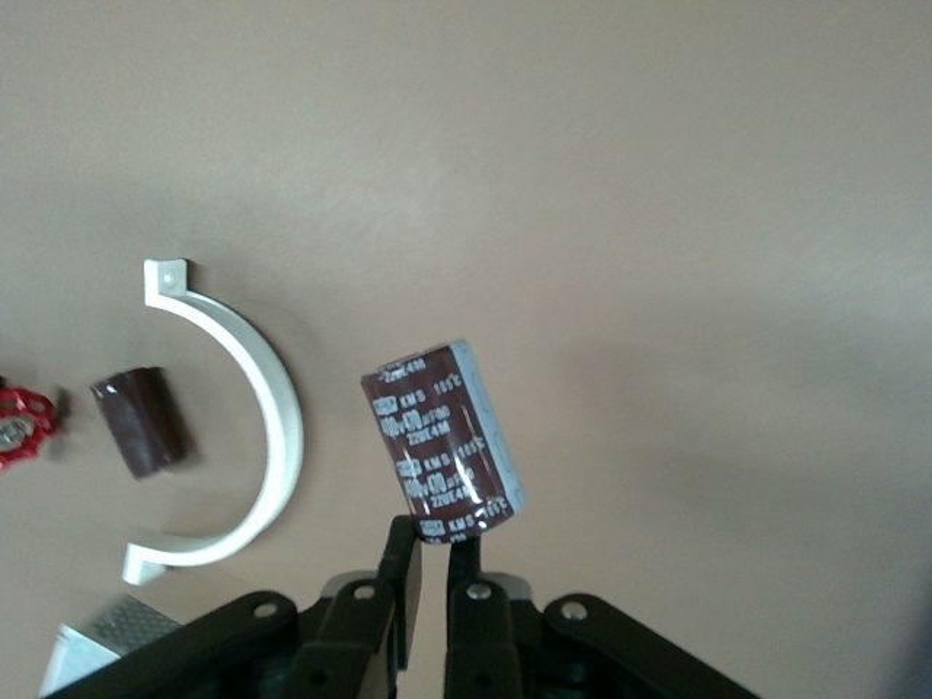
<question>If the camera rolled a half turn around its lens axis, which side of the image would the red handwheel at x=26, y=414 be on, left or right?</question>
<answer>right</answer>
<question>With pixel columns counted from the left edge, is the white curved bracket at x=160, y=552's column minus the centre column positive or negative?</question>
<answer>negative</answer>
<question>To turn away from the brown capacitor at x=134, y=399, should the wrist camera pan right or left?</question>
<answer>right</answer>
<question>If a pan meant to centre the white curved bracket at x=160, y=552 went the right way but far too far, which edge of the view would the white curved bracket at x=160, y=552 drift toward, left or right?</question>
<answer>right</answer>
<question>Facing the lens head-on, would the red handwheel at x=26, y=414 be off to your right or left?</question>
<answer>right</answer>
